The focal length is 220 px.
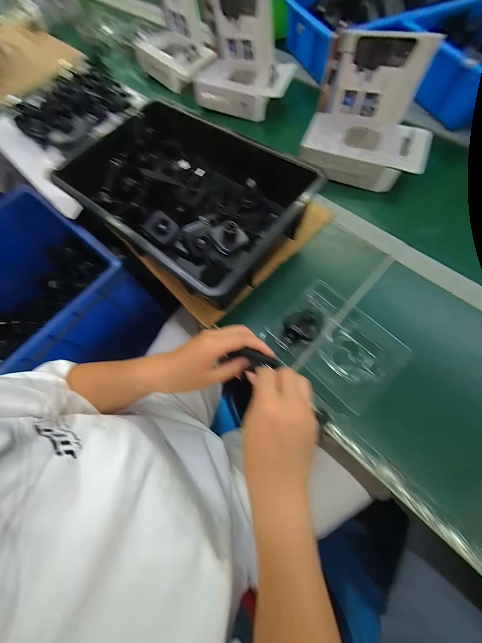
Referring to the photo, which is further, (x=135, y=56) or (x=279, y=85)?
(x=135, y=56)

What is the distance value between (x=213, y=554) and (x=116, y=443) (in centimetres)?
14.7

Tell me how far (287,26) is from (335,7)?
0.438 ft

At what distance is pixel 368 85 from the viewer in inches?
15.58

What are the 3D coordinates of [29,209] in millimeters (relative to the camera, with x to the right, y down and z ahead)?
(-555, -295, 569)

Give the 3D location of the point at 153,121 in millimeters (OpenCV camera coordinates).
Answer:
(-177, -402, 437)

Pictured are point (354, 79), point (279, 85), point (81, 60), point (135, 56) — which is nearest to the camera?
point (354, 79)

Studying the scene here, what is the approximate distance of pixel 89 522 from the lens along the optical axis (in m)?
0.172

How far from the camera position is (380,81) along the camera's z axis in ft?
1.263

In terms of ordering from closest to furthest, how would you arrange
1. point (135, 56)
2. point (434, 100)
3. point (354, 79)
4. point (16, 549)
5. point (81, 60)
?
point (16, 549) < point (354, 79) < point (434, 100) < point (135, 56) < point (81, 60)

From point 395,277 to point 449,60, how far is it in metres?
0.418

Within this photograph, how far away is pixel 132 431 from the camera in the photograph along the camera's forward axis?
0.263 meters

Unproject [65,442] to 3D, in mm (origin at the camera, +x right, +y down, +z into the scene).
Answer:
(-169, 116, 209)

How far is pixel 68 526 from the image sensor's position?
16.5 centimetres

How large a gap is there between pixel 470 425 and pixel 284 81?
81.1cm

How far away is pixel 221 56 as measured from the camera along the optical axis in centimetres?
56.7

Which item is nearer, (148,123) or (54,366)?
(54,366)

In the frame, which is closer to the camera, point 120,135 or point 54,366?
point 54,366

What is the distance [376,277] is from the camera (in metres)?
0.366

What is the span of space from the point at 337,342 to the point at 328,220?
24.4 cm

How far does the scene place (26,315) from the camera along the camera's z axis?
684 mm

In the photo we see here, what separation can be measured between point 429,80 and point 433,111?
0.196ft

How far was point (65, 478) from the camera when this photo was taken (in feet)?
0.617
